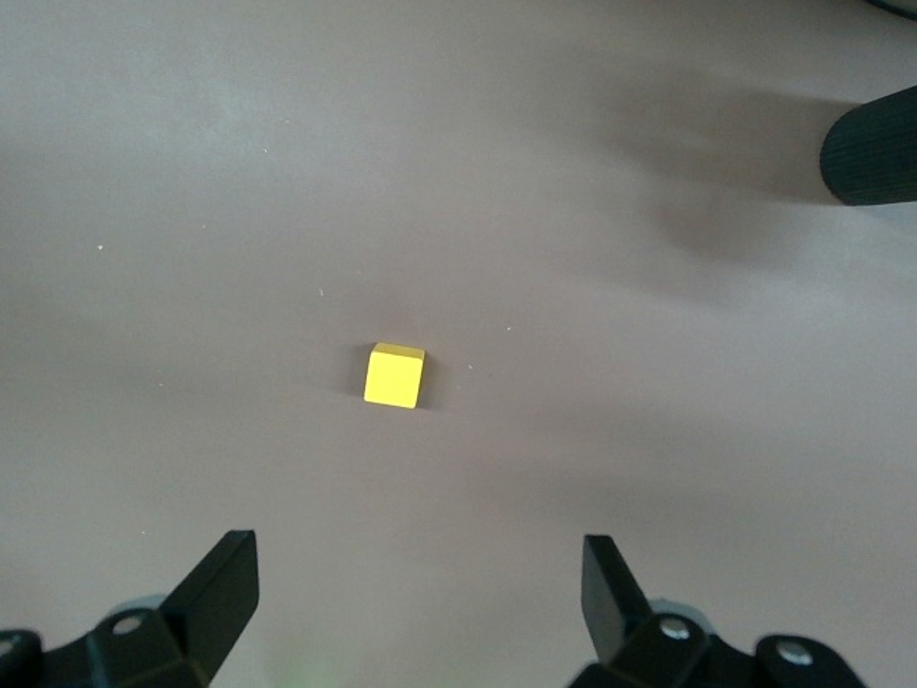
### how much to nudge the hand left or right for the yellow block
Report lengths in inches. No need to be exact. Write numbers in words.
Two inches to the left.

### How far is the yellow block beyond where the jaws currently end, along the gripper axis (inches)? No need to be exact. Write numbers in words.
Fourteen inches.

